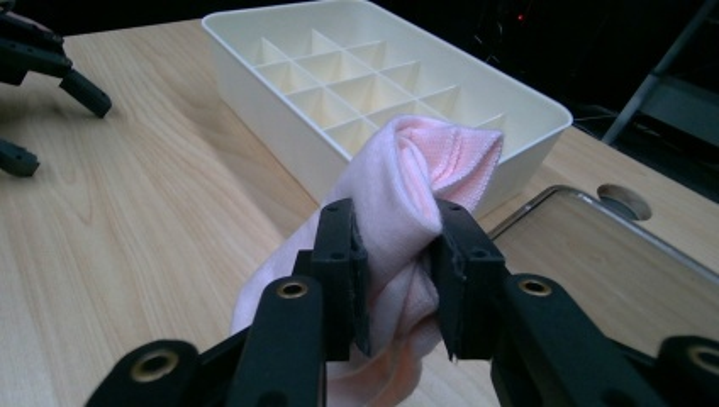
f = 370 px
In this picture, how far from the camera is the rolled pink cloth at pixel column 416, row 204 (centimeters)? 8.9
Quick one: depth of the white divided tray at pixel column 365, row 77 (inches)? 13.9
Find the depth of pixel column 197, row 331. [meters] 0.213
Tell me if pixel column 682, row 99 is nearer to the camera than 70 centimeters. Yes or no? no
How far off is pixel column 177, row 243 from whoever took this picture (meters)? 0.254
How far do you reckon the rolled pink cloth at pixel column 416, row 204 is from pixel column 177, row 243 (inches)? 8.6
